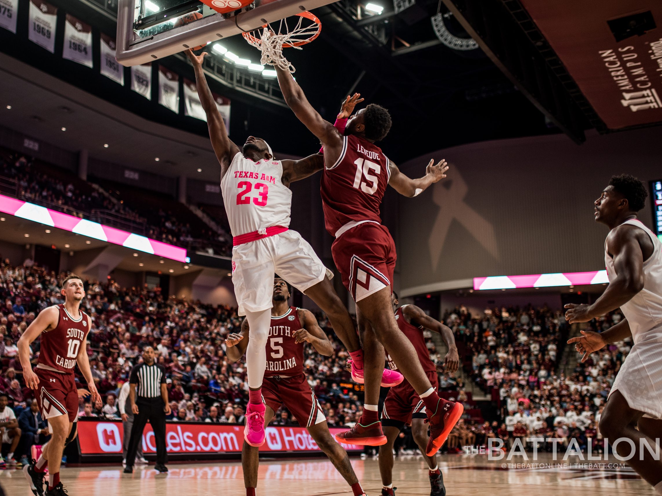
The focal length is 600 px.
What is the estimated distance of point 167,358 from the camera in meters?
19.4

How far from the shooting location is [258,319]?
4.79 metres

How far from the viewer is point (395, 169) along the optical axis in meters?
5.19

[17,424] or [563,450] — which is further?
[563,450]

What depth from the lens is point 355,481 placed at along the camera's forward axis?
209 inches

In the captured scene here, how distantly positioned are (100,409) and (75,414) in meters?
2.46

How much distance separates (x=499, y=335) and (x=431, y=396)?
26.8 metres

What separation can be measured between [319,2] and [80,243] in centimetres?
2466

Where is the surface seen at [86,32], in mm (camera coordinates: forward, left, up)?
(21462, 8879, 7843)

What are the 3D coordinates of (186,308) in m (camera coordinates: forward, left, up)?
(27.58, 6.75, -2.84)

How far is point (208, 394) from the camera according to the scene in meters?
17.8

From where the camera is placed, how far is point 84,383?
15523 mm

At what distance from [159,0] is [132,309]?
20.1 metres

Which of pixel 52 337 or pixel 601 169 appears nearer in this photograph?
pixel 52 337

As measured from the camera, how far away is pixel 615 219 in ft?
14.1

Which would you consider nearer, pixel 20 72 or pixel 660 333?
pixel 660 333

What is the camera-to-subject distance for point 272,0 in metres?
5.43

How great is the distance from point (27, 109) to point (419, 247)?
20.8 meters

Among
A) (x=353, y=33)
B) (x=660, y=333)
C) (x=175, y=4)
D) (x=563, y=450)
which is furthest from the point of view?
(x=353, y=33)

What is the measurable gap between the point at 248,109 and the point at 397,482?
25.9m

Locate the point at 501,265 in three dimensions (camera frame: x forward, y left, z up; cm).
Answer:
(3124, -888, -94)

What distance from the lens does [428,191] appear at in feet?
110

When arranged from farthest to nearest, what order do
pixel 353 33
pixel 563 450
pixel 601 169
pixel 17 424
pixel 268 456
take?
pixel 601 169
pixel 353 33
pixel 563 450
pixel 268 456
pixel 17 424
